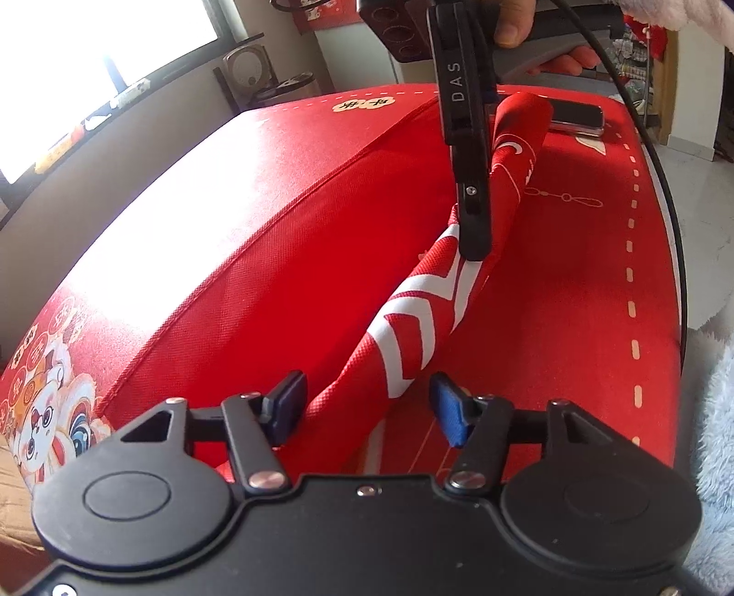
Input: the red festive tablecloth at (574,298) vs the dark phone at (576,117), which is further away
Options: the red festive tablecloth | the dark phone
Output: the dark phone
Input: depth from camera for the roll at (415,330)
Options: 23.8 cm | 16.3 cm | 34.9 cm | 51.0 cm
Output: 16.3 cm
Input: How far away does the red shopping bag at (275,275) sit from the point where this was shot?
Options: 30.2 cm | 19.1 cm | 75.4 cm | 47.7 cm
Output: 19.1 cm
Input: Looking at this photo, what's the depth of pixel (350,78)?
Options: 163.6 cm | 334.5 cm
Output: 163.6 cm
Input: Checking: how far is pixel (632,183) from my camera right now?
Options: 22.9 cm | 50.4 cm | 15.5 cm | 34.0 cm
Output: 22.9 cm
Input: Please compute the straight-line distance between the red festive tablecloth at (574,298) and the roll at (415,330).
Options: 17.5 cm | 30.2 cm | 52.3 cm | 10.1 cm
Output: 10.1 cm
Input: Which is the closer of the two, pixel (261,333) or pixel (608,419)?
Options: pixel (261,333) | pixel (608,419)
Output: pixel (608,419)
